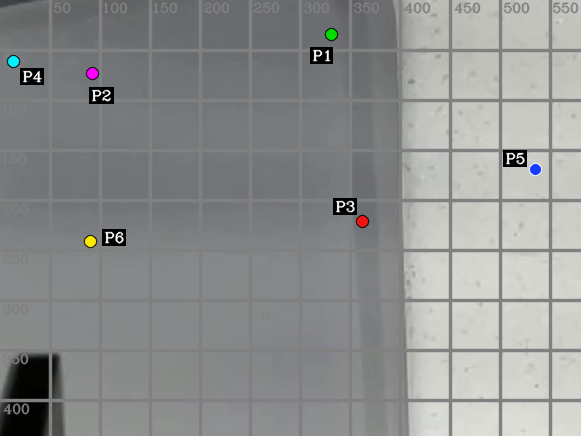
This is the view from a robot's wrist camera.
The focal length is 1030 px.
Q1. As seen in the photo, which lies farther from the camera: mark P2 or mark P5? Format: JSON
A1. {"answer": "mark P5"}

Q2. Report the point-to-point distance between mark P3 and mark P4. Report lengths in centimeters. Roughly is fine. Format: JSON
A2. {"answer_cm": 19}

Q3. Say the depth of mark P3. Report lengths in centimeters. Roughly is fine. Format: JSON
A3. {"answer_cm": 52}

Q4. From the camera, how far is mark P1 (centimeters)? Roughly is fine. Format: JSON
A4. {"answer_cm": 48}

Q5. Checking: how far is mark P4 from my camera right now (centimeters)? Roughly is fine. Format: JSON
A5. {"answer_cm": 44}

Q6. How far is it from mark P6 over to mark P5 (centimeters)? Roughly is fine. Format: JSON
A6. {"answer_cm": 22}

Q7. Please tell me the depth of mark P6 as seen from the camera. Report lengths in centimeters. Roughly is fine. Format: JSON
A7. {"answer_cm": 49}

